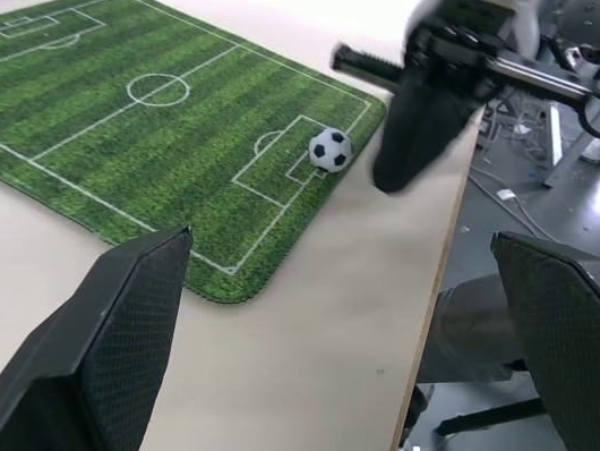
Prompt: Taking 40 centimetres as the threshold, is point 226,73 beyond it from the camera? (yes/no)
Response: No

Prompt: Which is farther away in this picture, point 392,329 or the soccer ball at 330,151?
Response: The soccer ball at 330,151

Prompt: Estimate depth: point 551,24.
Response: Around 26.4 centimetres

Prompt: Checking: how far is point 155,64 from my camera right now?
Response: Around 27.1 centimetres

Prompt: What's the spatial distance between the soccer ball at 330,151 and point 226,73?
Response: Around 10.6 centimetres

